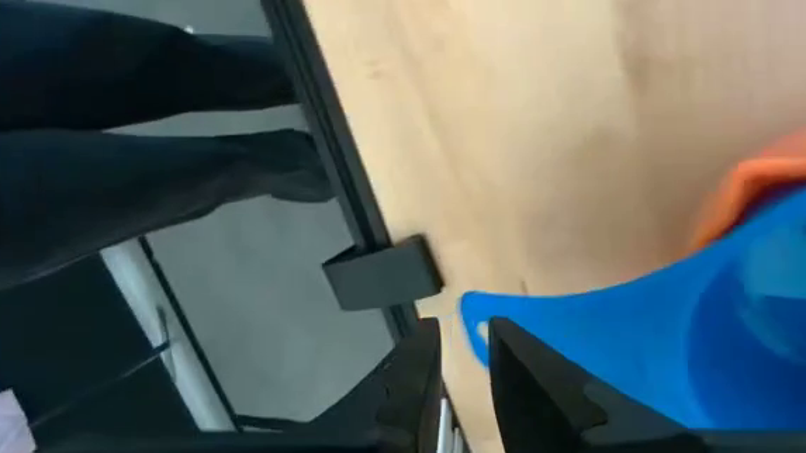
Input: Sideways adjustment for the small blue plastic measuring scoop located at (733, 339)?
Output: Right 8 cm.
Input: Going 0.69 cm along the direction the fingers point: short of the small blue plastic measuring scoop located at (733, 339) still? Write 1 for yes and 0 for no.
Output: 1
